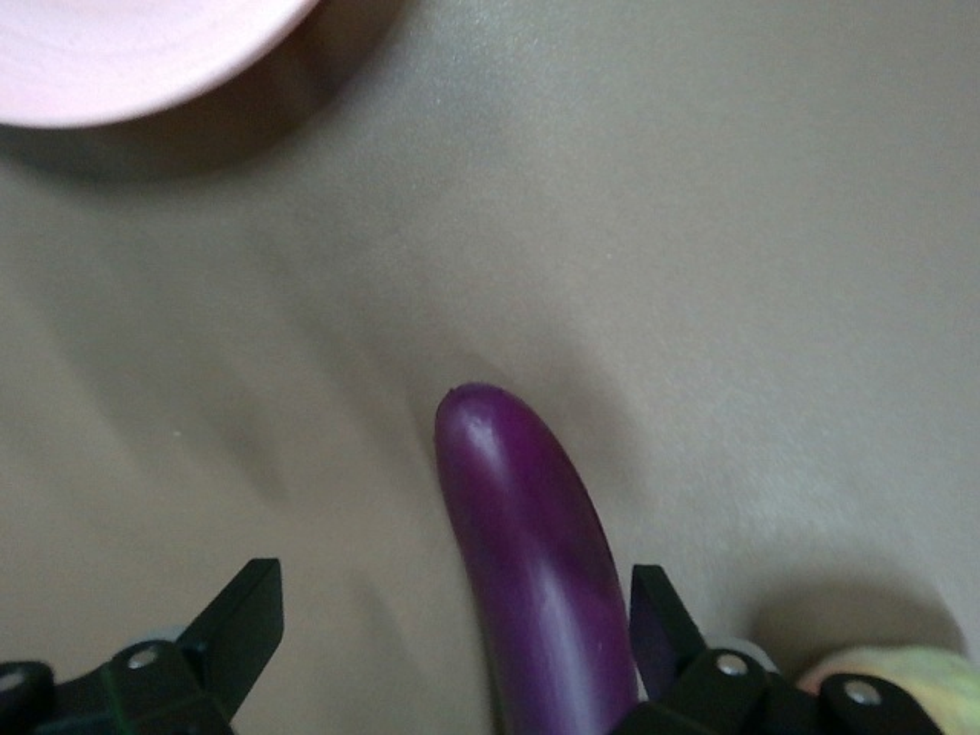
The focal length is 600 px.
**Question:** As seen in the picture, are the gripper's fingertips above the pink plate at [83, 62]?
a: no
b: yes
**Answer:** a

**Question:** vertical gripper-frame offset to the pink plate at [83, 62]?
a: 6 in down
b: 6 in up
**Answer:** b

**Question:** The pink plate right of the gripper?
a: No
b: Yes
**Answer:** a

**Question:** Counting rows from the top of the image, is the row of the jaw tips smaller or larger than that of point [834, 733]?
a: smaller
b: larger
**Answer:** a

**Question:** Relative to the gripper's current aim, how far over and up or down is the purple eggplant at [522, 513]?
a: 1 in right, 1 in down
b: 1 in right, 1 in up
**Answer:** b

